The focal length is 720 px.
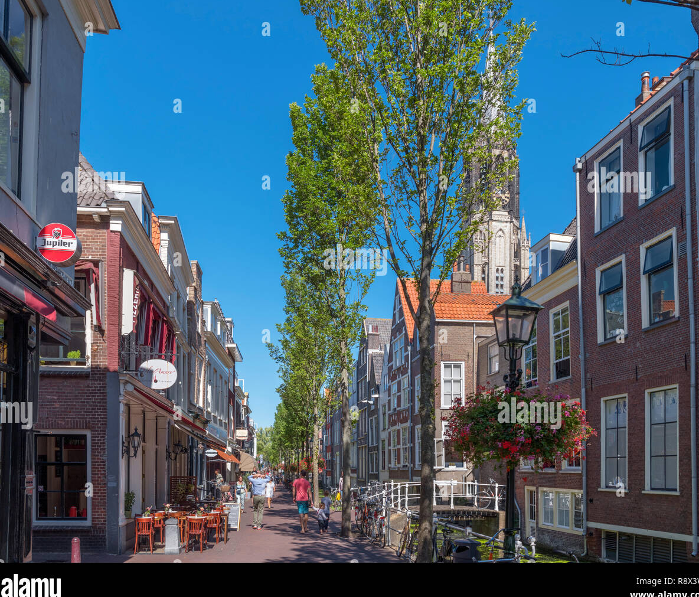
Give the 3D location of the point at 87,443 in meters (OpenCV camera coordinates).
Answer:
(-6.44, 3.56, 17.86)

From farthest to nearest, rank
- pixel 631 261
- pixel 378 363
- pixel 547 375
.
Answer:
pixel 378 363
pixel 547 375
pixel 631 261

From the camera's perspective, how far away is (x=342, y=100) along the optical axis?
621 inches

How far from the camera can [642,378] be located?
18410mm

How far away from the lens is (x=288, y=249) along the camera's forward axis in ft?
89.6

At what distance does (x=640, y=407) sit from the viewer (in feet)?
60.6

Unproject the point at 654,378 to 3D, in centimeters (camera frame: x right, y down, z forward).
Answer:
(750, 197, 1777)

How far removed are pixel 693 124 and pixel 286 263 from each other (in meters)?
15.2

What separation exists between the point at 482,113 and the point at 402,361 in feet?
114

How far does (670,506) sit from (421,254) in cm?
869

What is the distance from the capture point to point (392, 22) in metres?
14.8

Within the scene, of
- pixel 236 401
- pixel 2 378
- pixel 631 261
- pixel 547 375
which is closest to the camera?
pixel 2 378

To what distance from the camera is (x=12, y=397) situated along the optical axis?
9534mm

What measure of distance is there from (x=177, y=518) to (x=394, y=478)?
31242mm

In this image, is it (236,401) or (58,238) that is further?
(236,401)

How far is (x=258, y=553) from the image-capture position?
60.3 ft

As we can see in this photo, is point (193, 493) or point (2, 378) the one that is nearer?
point (2, 378)

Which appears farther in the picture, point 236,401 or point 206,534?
point 236,401

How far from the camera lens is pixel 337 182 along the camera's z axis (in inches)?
647

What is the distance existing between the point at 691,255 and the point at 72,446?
15.4m

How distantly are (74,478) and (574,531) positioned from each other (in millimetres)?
14851

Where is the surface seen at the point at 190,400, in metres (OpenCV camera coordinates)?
(-8.01, 5.16, 36.71)

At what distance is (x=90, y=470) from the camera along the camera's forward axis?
17.7 meters
